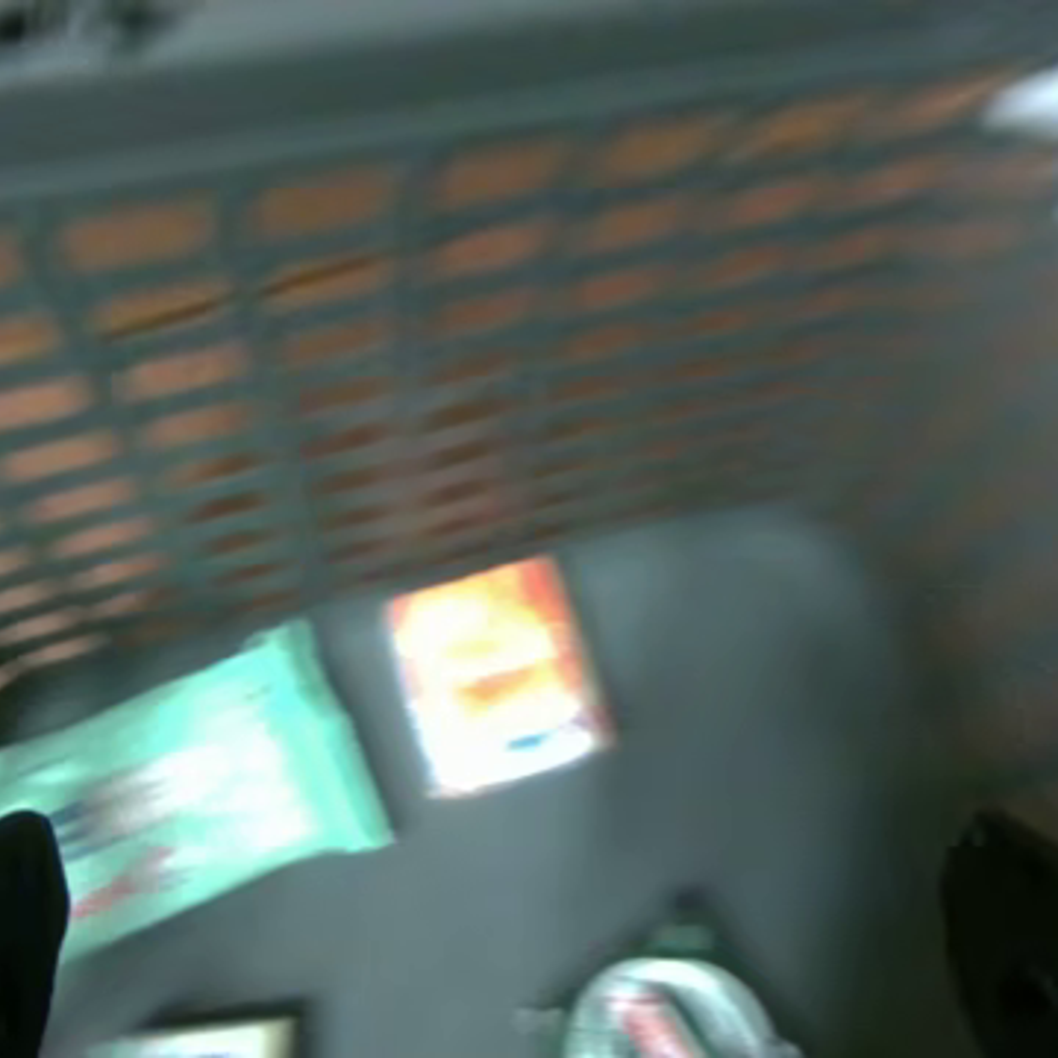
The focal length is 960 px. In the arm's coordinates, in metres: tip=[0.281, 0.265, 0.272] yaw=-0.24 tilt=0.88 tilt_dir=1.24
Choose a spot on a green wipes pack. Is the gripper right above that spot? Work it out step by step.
Green wipes pack: pixel (204, 783)
Going straight down, the gripper lands at: (404, 926)
Error right in the image ~ -0.069 m
Error up in the image ~ 0.042 m
Image right, in the arm's axes = (cos(yaw), sin(yaw)) = (cos(-0.24), sin(-0.24)) = (0.971, -0.238)
Image up, in the arm's axes = (-sin(yaw), cos(yaw)) = (0.238, 0.971)
Move = error right * image right + error up * image up = -0.069 * (0.971, -0.238) + 0.042 * (0.238, 0.971) = (-0.057, 0.057) m
Target = tip + move = (0.281, 0.265) + (-0.057, 0.057) = (0.224, 0.322) m
Distance to move = sqrt((-0.057)**2 + 0.057**2) = 0.081 m
Lined up (within 0.02 m)? 0.081 >= 0.02, so no
